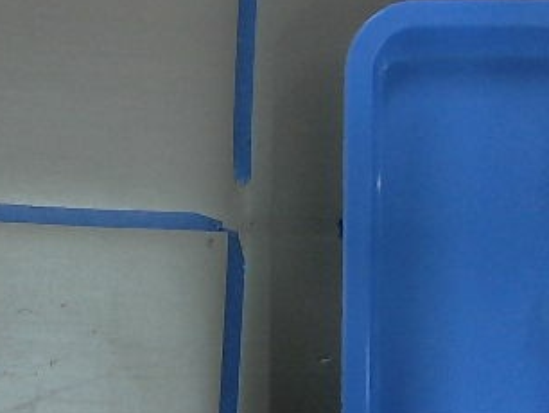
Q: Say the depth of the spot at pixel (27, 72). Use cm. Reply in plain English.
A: I'd estimate 45.9 centimetres.
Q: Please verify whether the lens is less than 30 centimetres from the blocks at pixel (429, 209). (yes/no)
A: I can't find the blocks in this picture.
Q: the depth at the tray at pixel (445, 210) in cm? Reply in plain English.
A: Depth: 47.3 centimetres.
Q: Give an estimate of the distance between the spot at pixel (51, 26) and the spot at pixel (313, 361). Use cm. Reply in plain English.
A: 24.1 centimetres or so.
